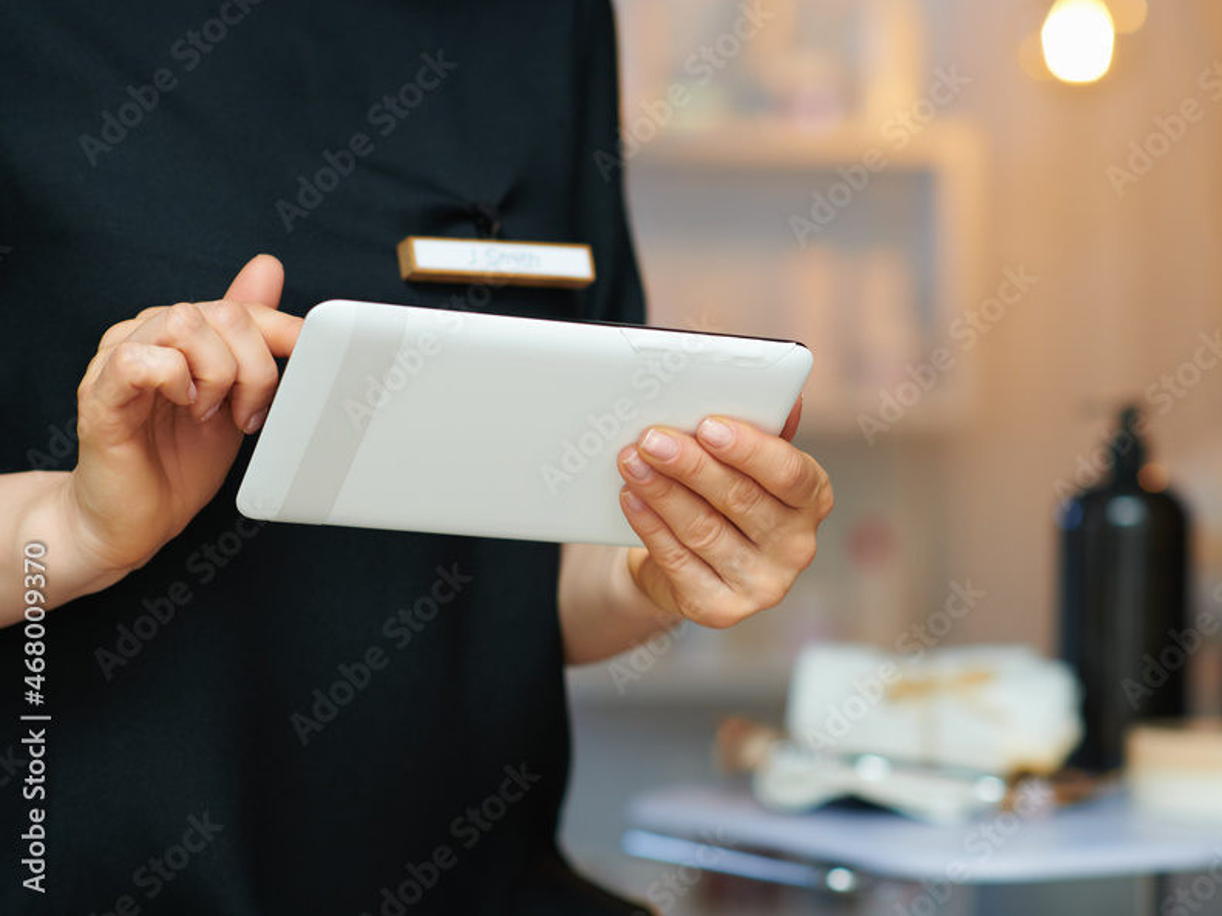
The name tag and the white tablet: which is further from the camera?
the name tag
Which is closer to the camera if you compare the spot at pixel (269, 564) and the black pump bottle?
the spot at pixel (269, 564)
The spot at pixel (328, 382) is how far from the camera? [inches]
29.3 inches
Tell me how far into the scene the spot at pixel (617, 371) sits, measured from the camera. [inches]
30.4 inches
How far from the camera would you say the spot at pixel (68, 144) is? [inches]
33.0 inches
